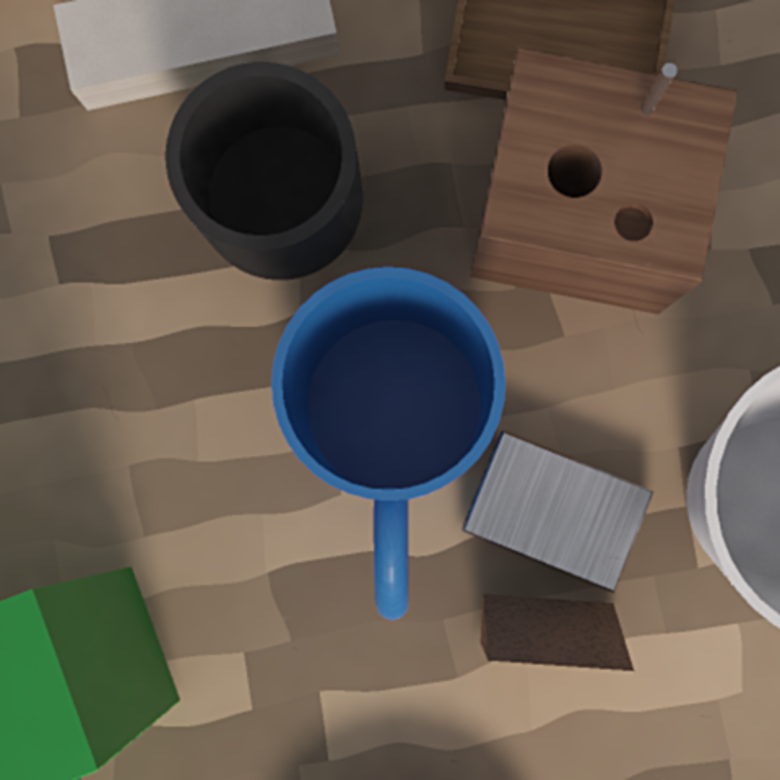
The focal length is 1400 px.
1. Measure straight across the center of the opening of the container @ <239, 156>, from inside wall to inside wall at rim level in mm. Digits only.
51
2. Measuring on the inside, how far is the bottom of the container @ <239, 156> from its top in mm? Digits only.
58
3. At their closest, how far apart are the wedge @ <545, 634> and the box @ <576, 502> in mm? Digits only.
4
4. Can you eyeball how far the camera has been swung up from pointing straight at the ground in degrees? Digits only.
5
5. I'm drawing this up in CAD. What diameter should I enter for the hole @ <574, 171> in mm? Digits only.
16
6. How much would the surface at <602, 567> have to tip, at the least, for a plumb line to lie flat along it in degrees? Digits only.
90
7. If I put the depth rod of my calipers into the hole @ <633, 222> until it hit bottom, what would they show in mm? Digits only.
6
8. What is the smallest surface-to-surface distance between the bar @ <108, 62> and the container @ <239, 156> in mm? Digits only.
17
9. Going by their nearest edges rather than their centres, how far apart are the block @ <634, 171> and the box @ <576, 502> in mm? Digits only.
52
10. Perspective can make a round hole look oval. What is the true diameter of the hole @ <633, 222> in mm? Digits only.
12
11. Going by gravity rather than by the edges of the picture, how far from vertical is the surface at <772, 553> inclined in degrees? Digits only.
90
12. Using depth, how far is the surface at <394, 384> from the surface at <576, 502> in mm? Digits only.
75
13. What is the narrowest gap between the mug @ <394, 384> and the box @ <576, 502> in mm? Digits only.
5
